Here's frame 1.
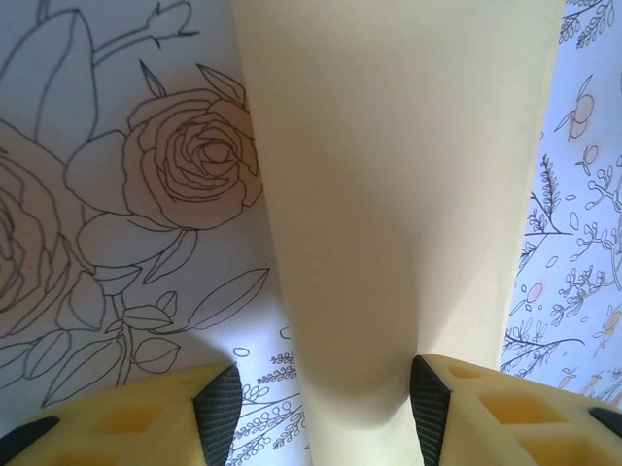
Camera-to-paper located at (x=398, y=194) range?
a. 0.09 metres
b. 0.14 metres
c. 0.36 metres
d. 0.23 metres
a. 0.09 metres
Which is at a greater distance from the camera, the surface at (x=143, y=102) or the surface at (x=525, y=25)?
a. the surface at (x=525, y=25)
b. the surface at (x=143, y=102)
a. the surface at (x=525, y=25)
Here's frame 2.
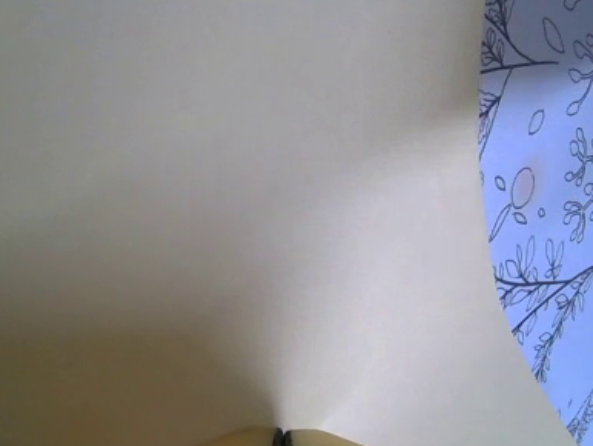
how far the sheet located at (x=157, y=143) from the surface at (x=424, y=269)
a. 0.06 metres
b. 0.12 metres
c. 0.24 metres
a. 0.06 metres
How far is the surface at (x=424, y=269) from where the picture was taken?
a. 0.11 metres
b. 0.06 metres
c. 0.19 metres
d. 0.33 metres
a. 0.11 metres
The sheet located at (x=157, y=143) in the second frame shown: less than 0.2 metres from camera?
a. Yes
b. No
a. Yes
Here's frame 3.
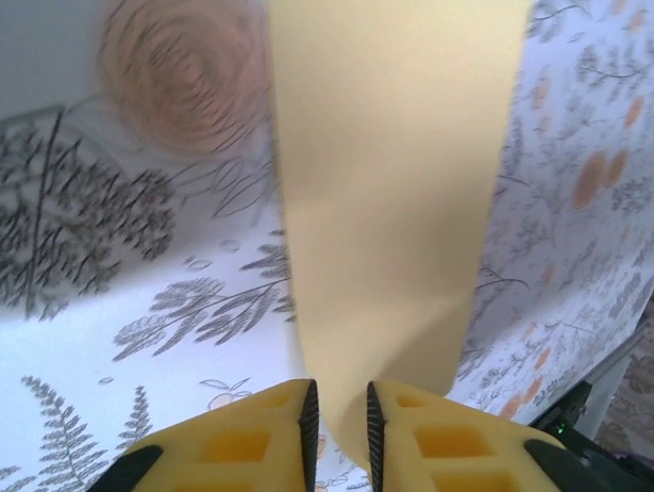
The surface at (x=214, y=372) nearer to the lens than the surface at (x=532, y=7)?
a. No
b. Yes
b. Yes
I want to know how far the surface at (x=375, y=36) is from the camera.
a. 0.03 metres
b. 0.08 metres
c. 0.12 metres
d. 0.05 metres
c. 0.12 metres
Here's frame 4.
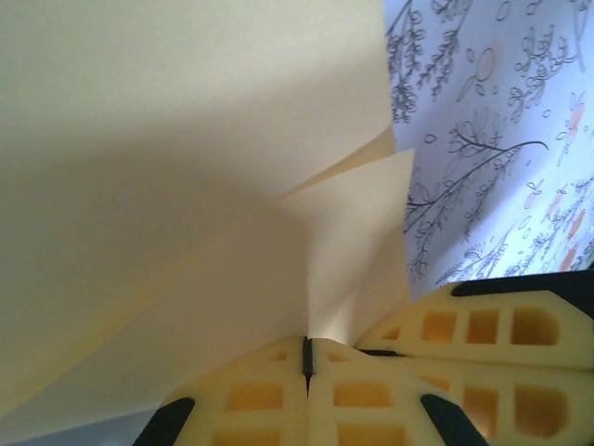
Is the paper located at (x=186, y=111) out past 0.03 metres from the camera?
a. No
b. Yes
b. Yes
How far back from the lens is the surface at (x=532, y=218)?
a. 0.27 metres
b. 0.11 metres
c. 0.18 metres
c. 0.18 metres
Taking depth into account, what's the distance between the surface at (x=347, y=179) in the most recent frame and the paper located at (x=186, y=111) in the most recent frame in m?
0.04 metres
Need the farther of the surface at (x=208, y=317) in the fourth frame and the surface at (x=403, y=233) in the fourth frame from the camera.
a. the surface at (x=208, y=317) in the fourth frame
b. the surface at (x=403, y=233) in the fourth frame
b. the surface at (x=403, y=233) in the fourth frame
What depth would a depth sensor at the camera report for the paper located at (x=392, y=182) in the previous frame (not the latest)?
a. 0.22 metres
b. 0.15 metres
b. 0.15 metres
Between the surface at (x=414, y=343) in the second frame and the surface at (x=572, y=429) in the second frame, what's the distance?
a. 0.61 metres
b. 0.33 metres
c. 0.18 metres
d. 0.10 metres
d. 0.10 metres
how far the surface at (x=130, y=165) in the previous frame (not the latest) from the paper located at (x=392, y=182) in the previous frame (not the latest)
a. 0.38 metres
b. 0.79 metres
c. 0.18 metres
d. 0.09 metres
d. 0.09 metres
